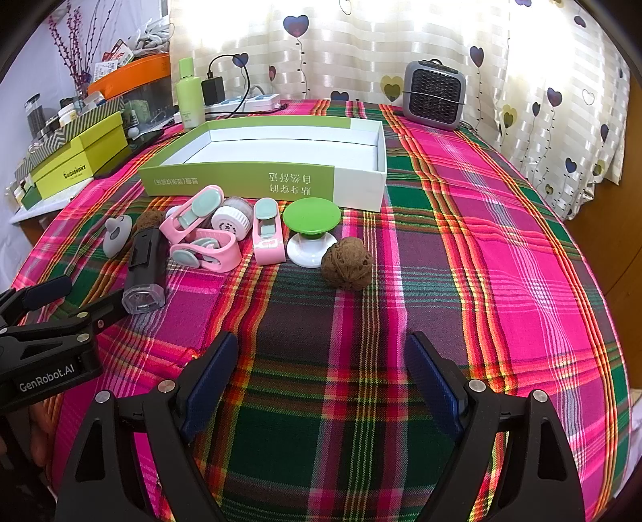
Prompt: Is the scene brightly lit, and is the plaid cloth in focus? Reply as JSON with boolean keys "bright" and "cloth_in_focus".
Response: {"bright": true, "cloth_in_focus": true}

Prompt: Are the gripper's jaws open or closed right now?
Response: The gripper is open, with a wide gap between its two jaws.

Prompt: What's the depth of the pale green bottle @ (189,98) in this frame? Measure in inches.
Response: 13.2 inches.

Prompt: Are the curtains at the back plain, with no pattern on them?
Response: No, they have hearts on them.

